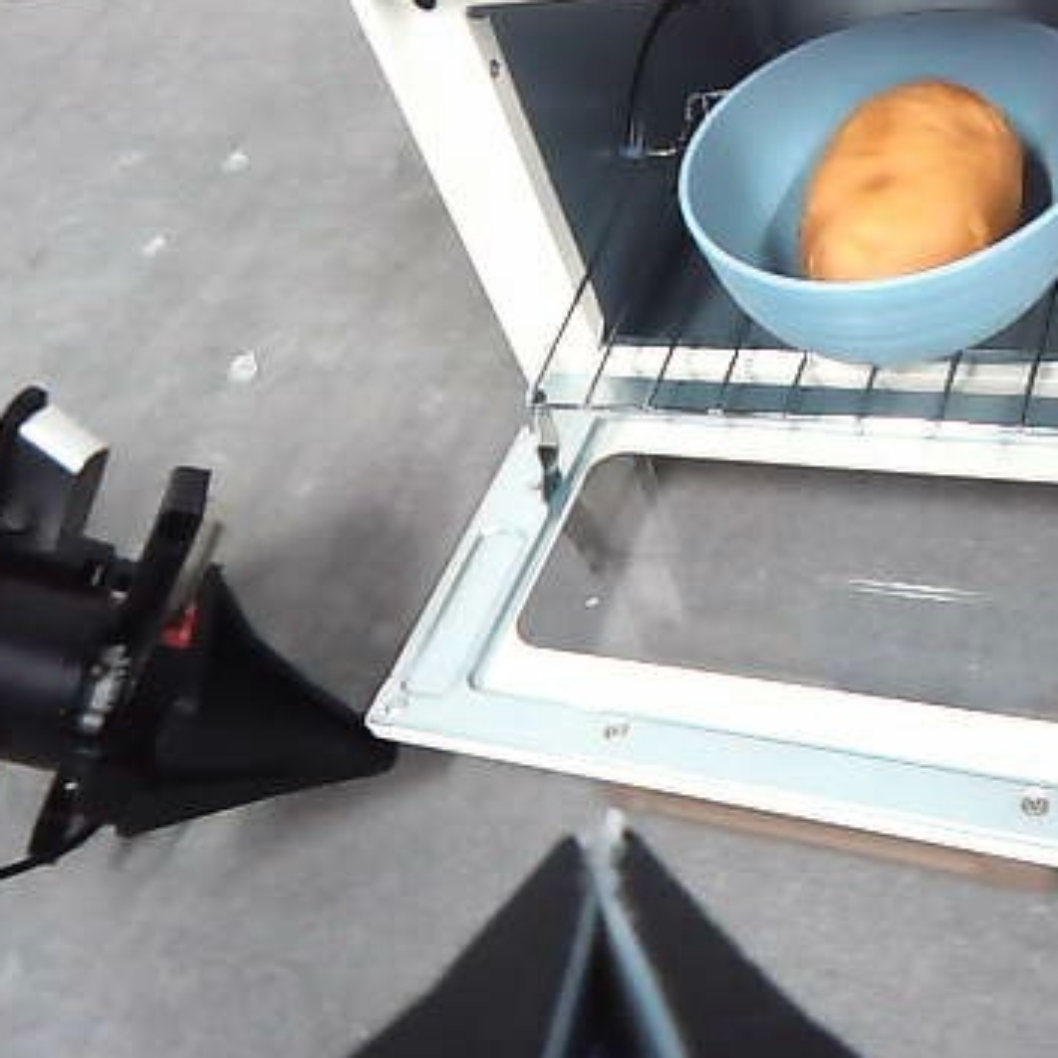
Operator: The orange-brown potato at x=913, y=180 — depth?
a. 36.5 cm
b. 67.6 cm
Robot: a
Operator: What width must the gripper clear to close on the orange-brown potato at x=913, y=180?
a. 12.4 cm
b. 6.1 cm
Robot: b
